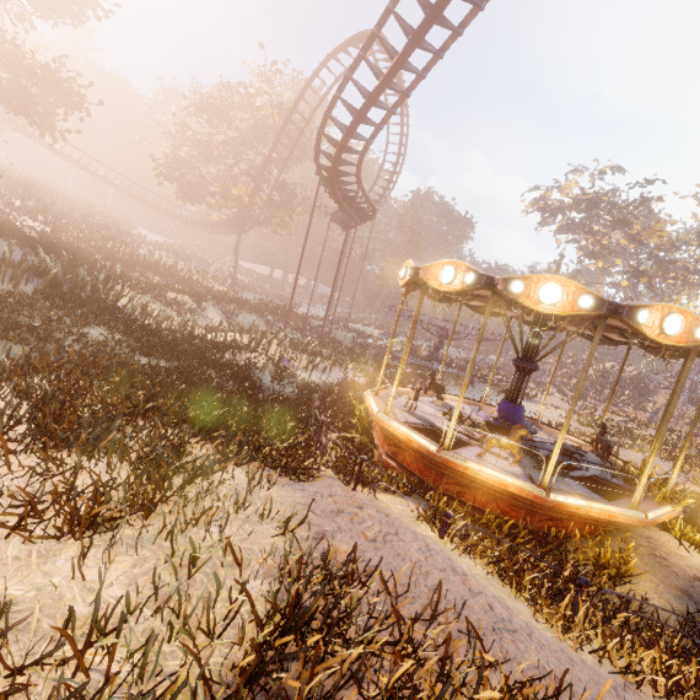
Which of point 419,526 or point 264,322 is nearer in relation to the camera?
point 419,526

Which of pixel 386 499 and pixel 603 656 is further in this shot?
pixel 386 499

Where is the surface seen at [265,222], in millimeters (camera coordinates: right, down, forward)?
(-9170, -13826, 43531)

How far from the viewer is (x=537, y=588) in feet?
18.4

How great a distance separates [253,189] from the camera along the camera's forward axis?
35.0m

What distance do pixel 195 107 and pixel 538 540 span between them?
135 feet

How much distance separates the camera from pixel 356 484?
25.2ft

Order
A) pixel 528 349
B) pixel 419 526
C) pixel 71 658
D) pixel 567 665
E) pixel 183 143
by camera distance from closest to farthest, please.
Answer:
pixel 71 658 < pixel 567 665 < pixel 419 526 < pixel 528 349 < pixel 183 143

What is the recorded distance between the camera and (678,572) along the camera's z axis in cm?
671

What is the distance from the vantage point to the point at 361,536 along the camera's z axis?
5.27 meters

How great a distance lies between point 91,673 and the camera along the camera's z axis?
2.41 meters

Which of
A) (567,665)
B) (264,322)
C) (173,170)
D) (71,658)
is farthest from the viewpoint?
(173,170)

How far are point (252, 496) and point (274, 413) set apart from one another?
6720mm

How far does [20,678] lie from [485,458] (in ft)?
26.2

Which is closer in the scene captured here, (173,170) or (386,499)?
(386,499)

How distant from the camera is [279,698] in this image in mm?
2396

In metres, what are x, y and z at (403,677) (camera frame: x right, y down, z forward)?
(0.44, 2.66, 3.12)

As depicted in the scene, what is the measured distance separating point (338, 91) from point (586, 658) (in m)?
18.0

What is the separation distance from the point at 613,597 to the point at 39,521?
7.71 m

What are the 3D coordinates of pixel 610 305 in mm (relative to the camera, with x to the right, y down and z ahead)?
(4423, -746, 6600)

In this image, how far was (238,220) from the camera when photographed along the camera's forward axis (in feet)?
129

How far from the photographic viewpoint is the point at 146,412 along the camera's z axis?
6294 millimetres

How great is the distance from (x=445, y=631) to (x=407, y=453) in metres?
5.18
